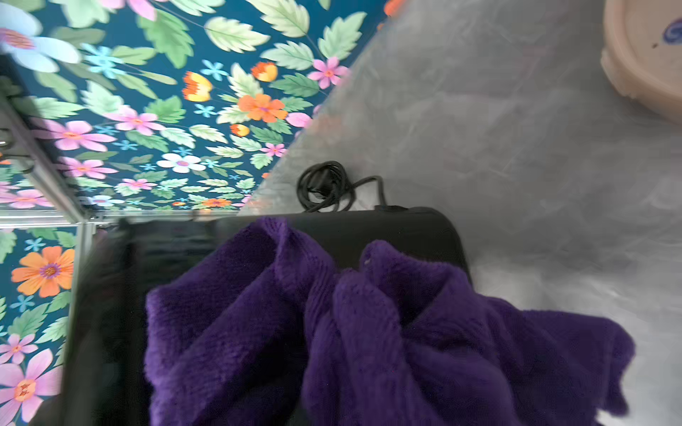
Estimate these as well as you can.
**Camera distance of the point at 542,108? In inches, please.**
6.7 in

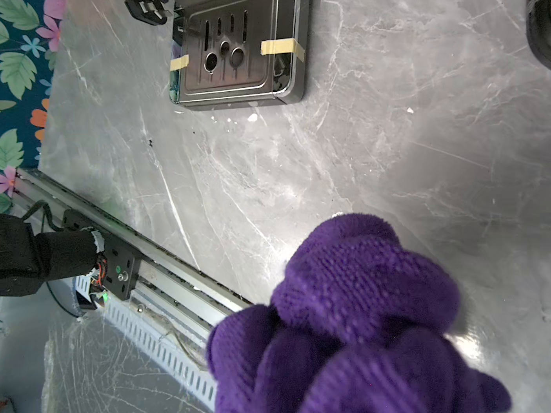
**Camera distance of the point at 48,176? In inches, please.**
23.5 in

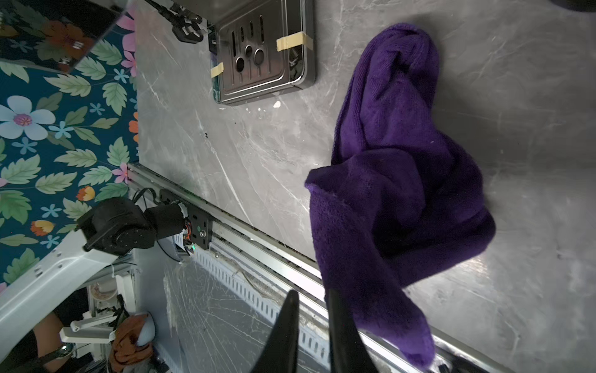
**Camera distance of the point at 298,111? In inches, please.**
11.2 in

